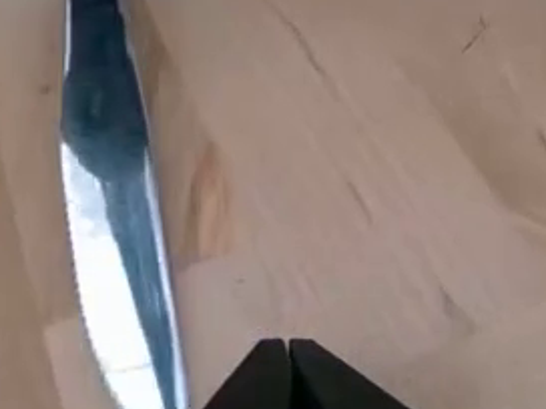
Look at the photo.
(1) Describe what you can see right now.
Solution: I'm looking down at a wooden surface with visible grain and a few darker marks. A shiny metal table knife lies along the left side, running out of view at the top and bottom. The tips of my gripper show at the bottom edge.
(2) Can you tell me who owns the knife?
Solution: I can't tell from the photo.
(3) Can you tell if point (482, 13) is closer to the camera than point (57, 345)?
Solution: No.
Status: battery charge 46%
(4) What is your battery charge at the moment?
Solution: My battery charge is 46%.
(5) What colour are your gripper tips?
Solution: My gripper tips are black.
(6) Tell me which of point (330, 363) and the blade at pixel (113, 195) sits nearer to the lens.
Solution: Point (330, 363).
